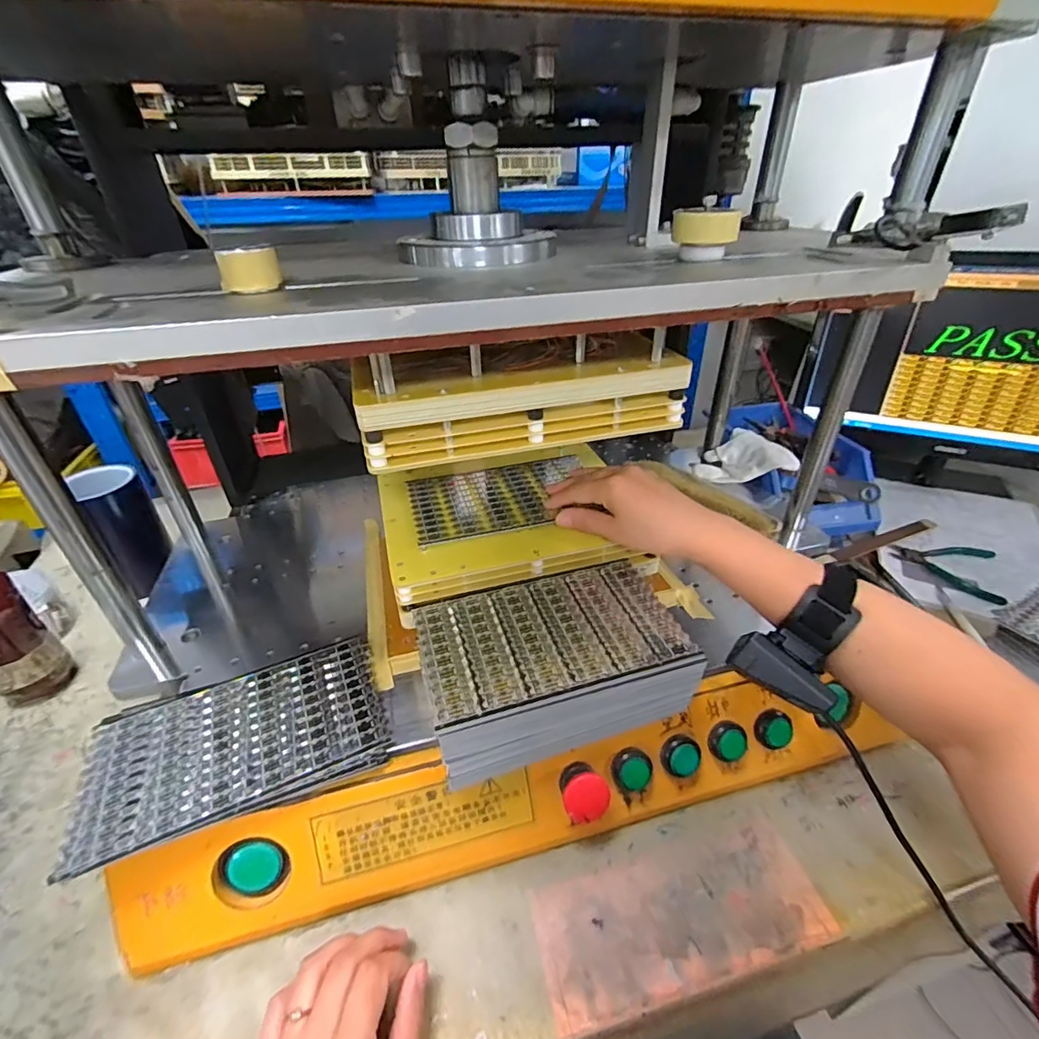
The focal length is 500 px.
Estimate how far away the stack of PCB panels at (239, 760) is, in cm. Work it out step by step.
Opposite edges: (65, 835), (388, 719)
Physical size across the view ≈ 26.0 cm
Apparent size = √((388 − 65)² + (835 − 719)²) = 343 px
Depth = focal length × physical size ÷ apparent size = 500 × 26.0 ÷ 343 = 37.9 cm
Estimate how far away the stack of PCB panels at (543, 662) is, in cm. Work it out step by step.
Opposite edges: (435, 735), (706, 660)
Physical size across the view ≈ 22.4 cm
Apparent size = √((706 − 435)² + (735 − 660)²) = 281 px
Depth = focal length × physical size ÷ apparent size = 500 × 22.4 ÷ 281 = 39.9 cm
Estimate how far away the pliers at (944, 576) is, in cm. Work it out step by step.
Opposite edges: (894, 554), (1006, 598)
Physical size across the view ≈ 15.8 cm
Apparent size = √((1006 − 894)² + (598 − 554)²) = 120 px
Depth = focal length × physical size ÷ apparent size = 500 × 15.8 ÷ 120 = 65.8 cm
